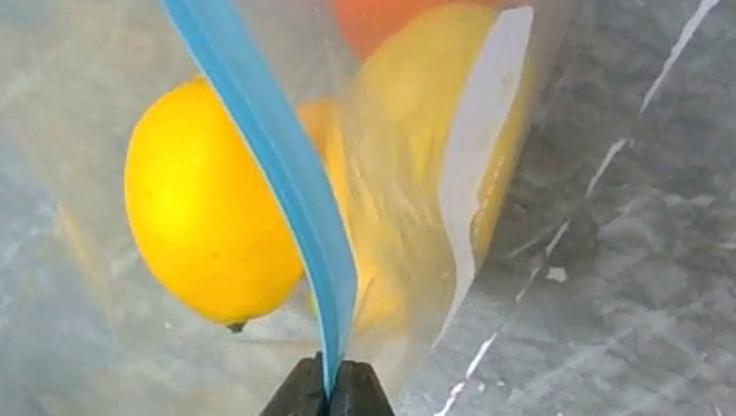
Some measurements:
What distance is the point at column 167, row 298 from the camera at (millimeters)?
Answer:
443mm
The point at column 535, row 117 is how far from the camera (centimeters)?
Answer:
36.8cm
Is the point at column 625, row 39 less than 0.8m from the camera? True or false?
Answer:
true
